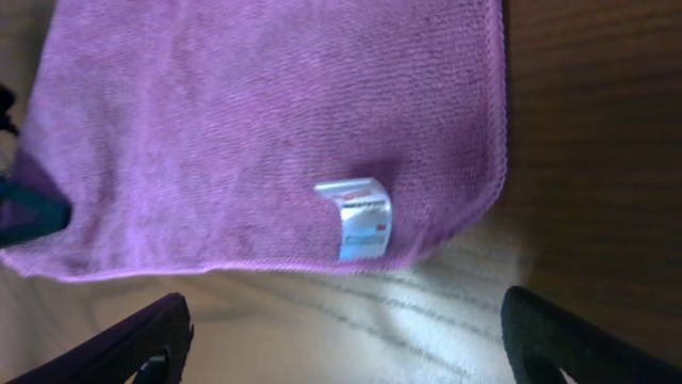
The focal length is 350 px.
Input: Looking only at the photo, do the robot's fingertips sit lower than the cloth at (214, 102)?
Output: Yes.
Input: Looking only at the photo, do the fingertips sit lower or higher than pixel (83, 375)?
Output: Higher.
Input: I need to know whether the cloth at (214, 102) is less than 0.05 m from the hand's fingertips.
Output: No.
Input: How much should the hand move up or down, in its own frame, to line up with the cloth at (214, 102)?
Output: Up 0.041 m.
